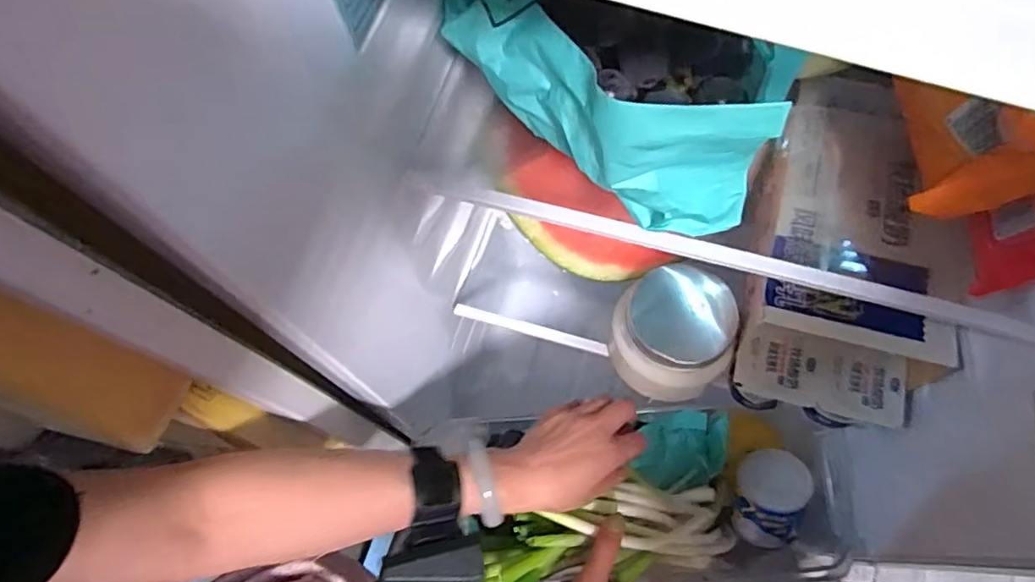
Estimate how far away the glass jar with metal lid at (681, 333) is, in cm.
47.6
